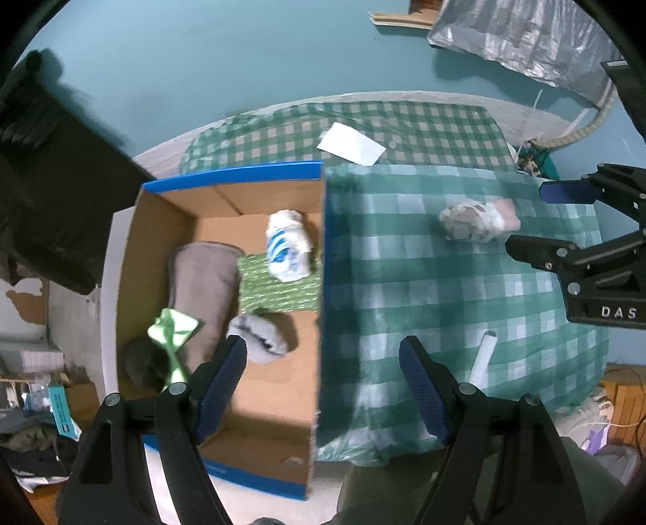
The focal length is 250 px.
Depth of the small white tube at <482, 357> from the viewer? That's 24.7 centimeters.
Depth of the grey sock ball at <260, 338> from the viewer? That's 25.4 centimeters.
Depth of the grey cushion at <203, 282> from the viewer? That's 27.8 centimeters.
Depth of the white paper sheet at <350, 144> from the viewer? That's 69.2 centimeters.
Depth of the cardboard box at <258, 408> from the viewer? That's 27.4 centimeters.
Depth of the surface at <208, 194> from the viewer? That's 26.3 centimeters.
